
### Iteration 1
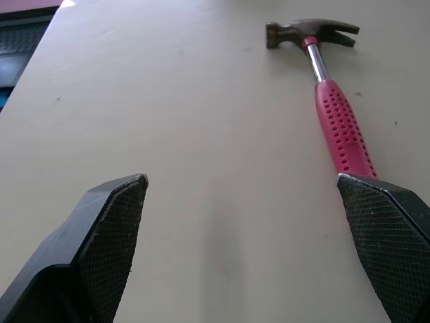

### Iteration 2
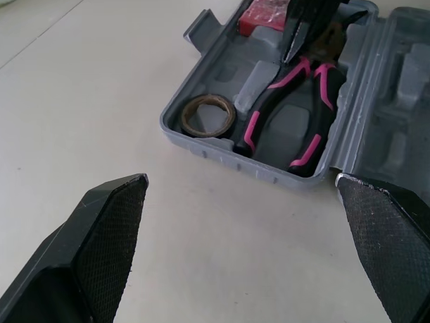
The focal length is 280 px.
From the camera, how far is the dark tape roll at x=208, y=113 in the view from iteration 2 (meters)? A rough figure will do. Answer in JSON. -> {"answer_m": 0.21}
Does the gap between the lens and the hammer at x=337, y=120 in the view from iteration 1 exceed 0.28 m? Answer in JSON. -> {"answer": false}
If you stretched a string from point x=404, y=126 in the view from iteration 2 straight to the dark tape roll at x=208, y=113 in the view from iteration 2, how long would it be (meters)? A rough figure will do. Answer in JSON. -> {"answer_m": 0.14}
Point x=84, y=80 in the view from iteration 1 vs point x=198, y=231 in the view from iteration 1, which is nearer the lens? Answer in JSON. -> {"answer": "point x=198, y=231 in the view from iteration 1"}
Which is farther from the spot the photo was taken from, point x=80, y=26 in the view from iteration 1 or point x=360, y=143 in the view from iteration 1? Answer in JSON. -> {"answer": "point x=80, y=26 in the view from iteration 1"}
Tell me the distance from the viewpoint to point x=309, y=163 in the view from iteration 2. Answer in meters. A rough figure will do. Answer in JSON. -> {"answer_m": 0.18}
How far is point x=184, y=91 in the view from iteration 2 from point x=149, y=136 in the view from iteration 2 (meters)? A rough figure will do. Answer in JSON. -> {"answer_m": 0.04}
